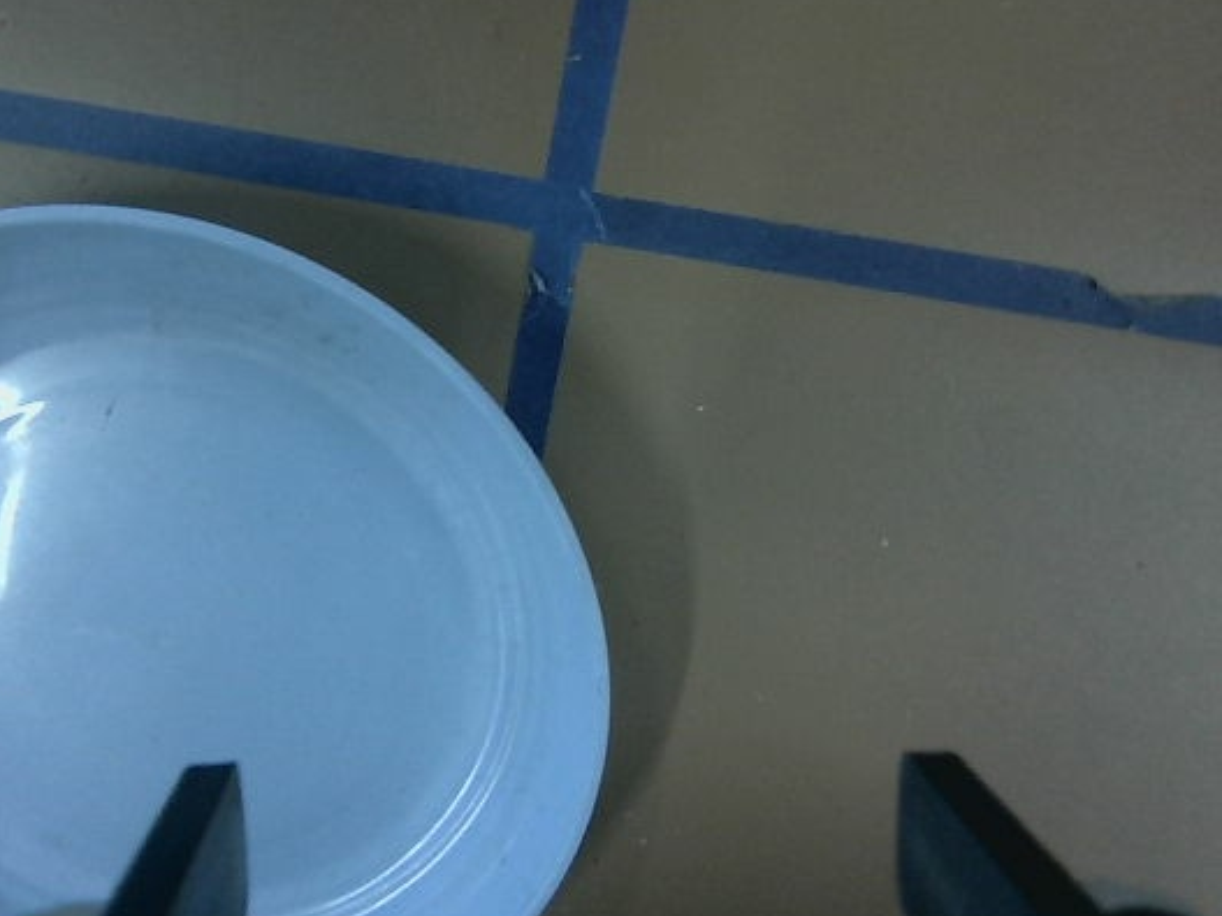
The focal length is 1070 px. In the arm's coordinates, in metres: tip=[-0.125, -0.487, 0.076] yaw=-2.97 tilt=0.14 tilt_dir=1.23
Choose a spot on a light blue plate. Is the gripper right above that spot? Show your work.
Light blue plate: pixel (117, 499)
Where the gripper would land: (566, 627)
Gap right in the image ≈ -0.097 m
Gap up in the image ≈ 0.021 m
Image right, in the arm's axes = (cos(yaw), sin(yaw)) = (cos(-2.97), sin(-2.97)) = (-0.985, -0.171)
Image up, in the arm's axes = (-sin(yaw), cos(yaw)) = (0.171, -0.985)
Move = gap right · image right + gap up · image up = -0.097 · (-0.985, -0.171) + 0.021 · (0.171, -0.985) = (0.099, -0.004) m
Target = tip + move = (-0.125, -0.487) + (0.099, -0.004) = (-0.026, -0.491) m
Length of the move = √(0.099² + (-0.004)²) = 0.099 m
Lined up (within 0.02 m)? 0.099 ≥ 0.02, so no
